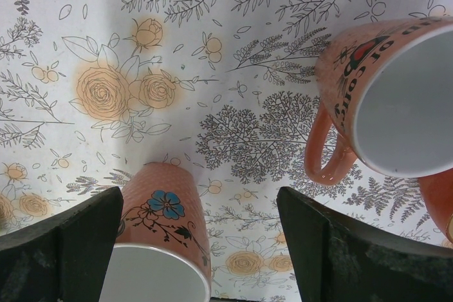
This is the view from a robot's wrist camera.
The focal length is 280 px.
If something struck the salmon mug near 399,128 on its right as seen in the photo, would the salmon mug near 399,128 move toward the edge or the middle of the frame?
the middle

From the viewpoint of someone looking back toward the camera, is the salmon mug near 399,128 right of the blue flower near 165,202?
no

Would a robot that believes the orange mug near 445,187 is further left than the blue flower near 165,202 in this view be mistaken?
yes

Would you need to add to the orange mug near 445,187's x-coordinate to reach the centre's x?
no

